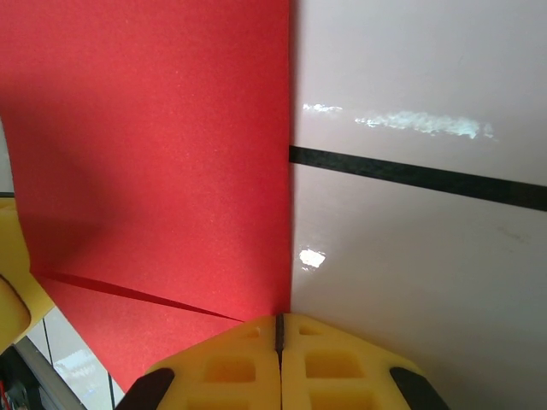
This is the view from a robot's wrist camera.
[INFO] point 418,166 range from camera: 0.06 m.
[INFO] point 517,380 depth from viewpoint: 0.06 m.
[INFO] more distant: point 108,305 or point 385,161: Point 108,305.
[INFO] est. distance point 62,60 to point 385,161: 0.09 m.
[INFO] camera depth of point 392,183: 0.07 m.
